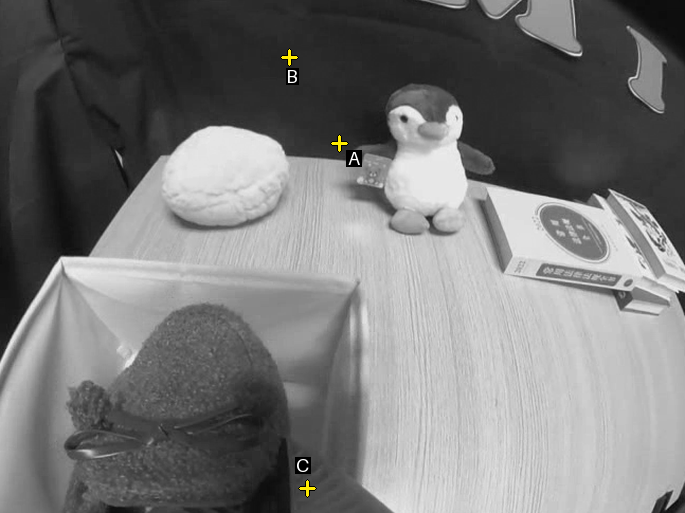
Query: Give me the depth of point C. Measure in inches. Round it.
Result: 3 in
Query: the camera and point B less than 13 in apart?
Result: nope
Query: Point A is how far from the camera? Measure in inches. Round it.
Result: 27 in
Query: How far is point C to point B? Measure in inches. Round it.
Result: 27 in
